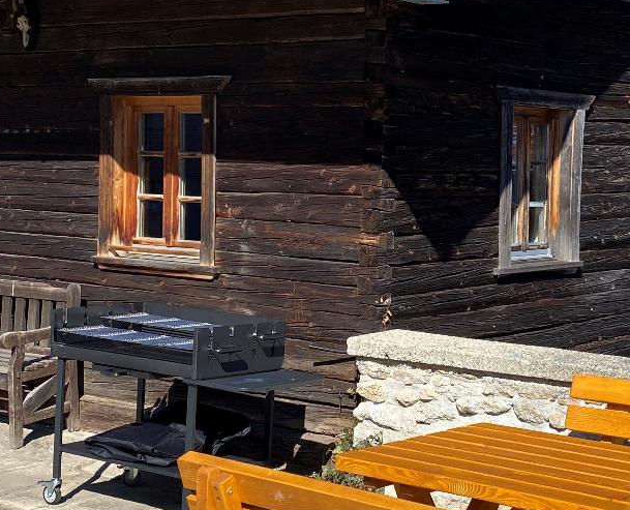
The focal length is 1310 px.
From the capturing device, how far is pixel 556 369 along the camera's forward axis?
609cm

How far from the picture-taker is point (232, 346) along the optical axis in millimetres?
6814

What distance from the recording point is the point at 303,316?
7.83 meters

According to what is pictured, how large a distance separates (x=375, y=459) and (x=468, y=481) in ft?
1.25

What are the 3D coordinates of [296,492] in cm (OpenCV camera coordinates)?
(-5, 67, 371)

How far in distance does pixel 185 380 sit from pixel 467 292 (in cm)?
248

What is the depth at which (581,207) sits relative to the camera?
9.52m

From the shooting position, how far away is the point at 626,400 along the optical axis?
5337 mm

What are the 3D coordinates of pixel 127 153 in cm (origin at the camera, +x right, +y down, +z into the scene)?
(-127, -69, 884)

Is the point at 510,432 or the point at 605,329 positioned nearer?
the point at 510,432

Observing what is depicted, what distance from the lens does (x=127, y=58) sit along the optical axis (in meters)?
8.59

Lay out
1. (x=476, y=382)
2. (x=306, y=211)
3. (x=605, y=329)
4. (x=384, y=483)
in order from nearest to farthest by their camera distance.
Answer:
1. (x=384, y=483)
2. (x=476, y=382)
3. (x=306, y=211)
4. (x=605, y=329)

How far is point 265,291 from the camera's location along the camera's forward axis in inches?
315

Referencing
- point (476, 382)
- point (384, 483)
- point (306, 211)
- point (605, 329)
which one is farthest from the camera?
point (605, 329)

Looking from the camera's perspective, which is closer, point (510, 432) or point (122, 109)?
point (510, 432)

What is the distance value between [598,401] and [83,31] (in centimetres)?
482

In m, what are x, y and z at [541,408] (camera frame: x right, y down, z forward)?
(1.07, 0.72, 6.21)

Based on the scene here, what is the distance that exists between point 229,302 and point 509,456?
377 centimetres

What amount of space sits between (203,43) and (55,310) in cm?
207

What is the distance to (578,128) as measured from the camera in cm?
946

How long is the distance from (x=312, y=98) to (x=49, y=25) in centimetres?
233

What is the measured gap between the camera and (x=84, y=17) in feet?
28.9

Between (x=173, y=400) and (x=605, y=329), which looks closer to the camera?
(x=173, y=400)
